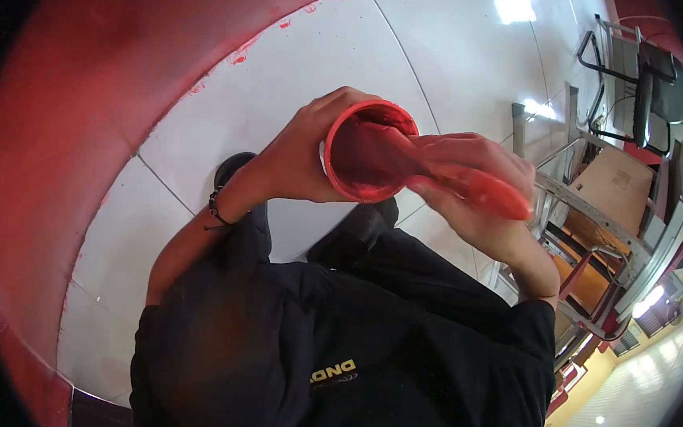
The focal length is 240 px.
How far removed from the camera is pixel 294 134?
216 millimetres

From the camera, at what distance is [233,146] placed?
17.56 inches

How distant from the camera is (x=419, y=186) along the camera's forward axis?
151mm

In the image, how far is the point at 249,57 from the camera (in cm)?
37.2

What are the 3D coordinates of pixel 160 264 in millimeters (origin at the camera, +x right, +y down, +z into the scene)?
(-238, 67, 251)

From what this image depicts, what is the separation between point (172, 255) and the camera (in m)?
0.246

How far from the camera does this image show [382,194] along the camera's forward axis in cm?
22.2

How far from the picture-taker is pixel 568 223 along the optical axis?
92.9 centimetres

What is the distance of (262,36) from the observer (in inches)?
14.12

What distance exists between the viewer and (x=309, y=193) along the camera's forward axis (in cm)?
22.9
